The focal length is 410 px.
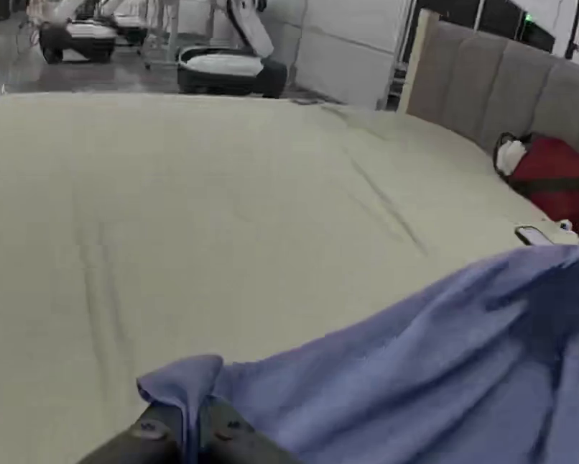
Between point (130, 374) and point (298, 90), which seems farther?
point (298, 90)

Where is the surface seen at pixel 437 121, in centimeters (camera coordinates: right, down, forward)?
(50.5, -35.3, 129.3)

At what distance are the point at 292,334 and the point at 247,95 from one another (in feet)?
7.919

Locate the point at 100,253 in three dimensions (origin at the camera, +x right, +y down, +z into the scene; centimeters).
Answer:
(-19.0, 2.3, 38.3)

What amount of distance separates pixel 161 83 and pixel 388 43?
69.22 inches

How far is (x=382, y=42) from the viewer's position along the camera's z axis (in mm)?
2804

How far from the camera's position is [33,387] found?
233 mm

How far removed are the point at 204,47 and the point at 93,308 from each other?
2702 mm

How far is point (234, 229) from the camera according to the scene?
0.487m

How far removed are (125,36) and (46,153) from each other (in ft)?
14.412

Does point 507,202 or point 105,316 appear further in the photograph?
point 507,202

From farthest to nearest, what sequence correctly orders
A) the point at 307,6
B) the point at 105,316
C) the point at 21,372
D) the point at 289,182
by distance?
1. the point at 307,6
2. the point at 289,182
3. the point at 105,316
4. the point at 21,372

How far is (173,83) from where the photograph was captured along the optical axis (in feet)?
9.834

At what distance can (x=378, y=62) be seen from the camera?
287.4cm

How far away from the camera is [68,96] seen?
839 millimetres

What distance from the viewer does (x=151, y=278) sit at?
373mm

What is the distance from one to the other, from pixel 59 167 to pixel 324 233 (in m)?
0.389

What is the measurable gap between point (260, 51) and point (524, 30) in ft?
11.731

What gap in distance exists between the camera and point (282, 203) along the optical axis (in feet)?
1.896

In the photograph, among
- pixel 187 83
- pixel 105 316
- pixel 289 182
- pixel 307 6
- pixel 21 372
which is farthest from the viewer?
pixel 307 6

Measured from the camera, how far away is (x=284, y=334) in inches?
14.06

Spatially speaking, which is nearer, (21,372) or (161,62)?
(21,372)

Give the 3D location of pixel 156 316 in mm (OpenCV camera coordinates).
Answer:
(-112, 73, 332)
